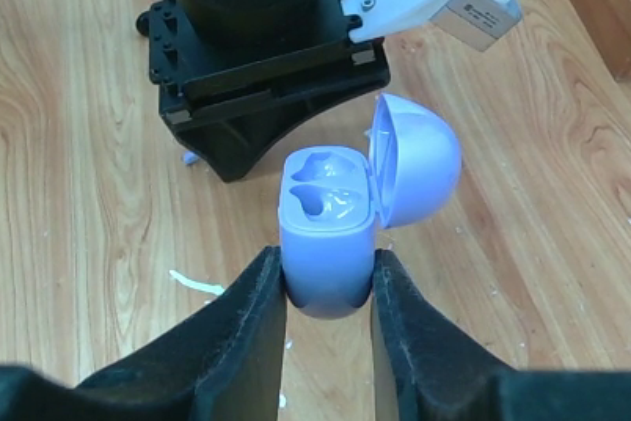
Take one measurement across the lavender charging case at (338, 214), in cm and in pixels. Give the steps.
Real size ~ 4.6 cm
Edges: (286, 279), (424, 109)
Apparent size = sqrt((424 - 286)**2 + (279 - 109)**2) = 219 px
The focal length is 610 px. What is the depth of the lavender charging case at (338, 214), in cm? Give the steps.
Depth = focal length * real size / apparent size = 610 * 4.6 / 219 = 12.8 cm
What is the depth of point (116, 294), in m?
0.298
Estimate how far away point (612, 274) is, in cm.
32.8
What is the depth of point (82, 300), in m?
0.295
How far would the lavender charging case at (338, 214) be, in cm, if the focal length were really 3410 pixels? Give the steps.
Depth = focal length * real size / apparent size = 3410 * 4.6 / 219 = 71.6 cm
